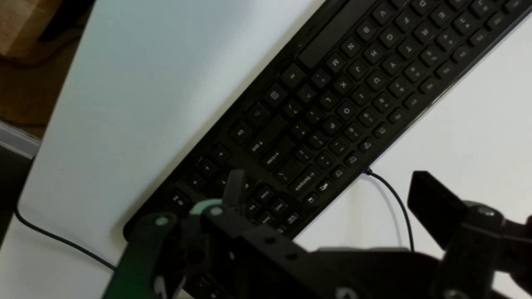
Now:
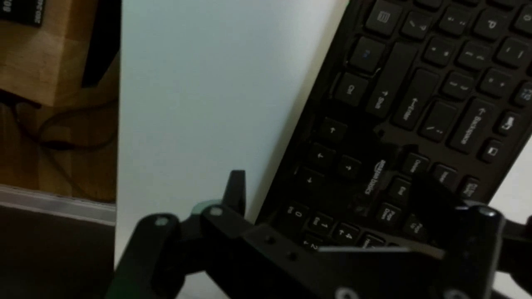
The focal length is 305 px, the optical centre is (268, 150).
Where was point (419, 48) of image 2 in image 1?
[289, 123]
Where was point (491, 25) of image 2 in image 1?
[332, 126]
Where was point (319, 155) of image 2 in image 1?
[206, 167]
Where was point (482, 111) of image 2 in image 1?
[312, 174]
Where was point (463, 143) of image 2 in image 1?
[296, 189]
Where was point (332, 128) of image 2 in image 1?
[221, 153]
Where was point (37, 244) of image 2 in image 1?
out of view
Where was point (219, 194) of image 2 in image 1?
[127, 170]
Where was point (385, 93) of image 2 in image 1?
[261, 143]
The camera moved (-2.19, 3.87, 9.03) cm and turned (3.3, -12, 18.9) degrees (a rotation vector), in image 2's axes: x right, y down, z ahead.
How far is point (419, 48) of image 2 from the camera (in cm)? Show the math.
Match in image 1: (289, 123)
Lens distortion: small
With the camera's turn undone = (289, 123) rotated by (-3.3, 12, -18.9) degrees = (346, 124)
Shift in y = 124 - 48 = 76 px
Pixels from centre = 124 - 150 = -26 px
Depth = (focal length × move down - pixels from centre × move ahead) / shift = (305 × 3.87 - (-26) × 9.03) / 76 = (1180.35 - (-234.78)) / 76 = 1415.13 / 76 = 18.6 cm
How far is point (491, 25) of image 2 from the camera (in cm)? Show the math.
Match in image 1: (332, 126)
Lens distortion: small
With the camera's turn undone = (332, 126) rotated by (-3.3, 12, -18.9) degrees = (392, 111)
Shift in x = 392 - 491 = -99 px
Pixels from centre = 392 - 268 = 124 px
Depth = (focal length × move right - pixels from centre × move ahead) / shift = (305 × (-2.19) - 124 × 9.03) / (-99) = (-667.95 - 1119.72) / (-99) = -1787.67 / (-99) = 18.1 cm
